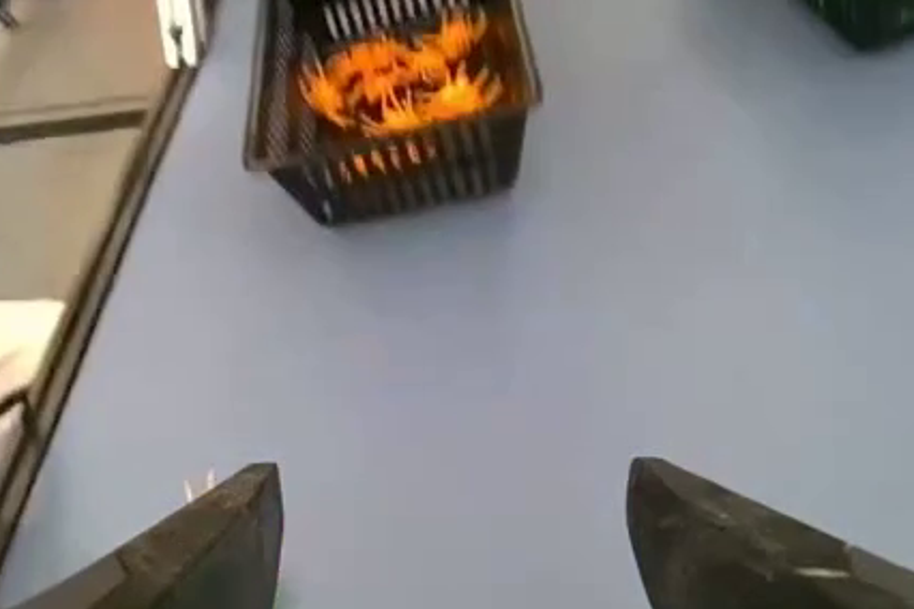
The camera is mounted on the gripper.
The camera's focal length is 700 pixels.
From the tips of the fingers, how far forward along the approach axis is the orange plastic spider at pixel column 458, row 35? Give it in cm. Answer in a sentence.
The approach depth from the fingertips to the orange plastic spider at pixel column 458, row 35 is about 28 centimetres.
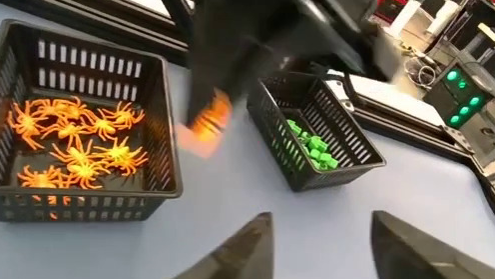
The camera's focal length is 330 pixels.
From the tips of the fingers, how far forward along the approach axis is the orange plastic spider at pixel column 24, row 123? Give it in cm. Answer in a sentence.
The approach depth from the fingertips to the orange plastic spider at pixel column 24, row 123 is about 13 centimetres.
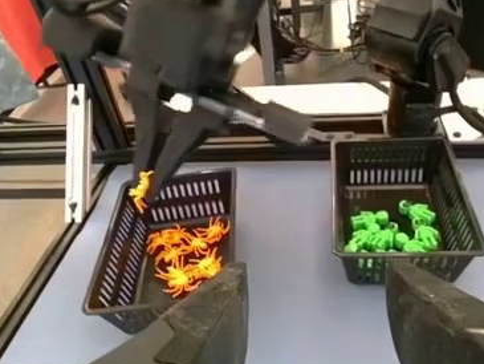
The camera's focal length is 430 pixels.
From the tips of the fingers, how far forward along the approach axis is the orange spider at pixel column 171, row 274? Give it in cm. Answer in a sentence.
The approach depth from the fingertips to the orange spider at pixel column 171, row 274 is about 25 centimetres.
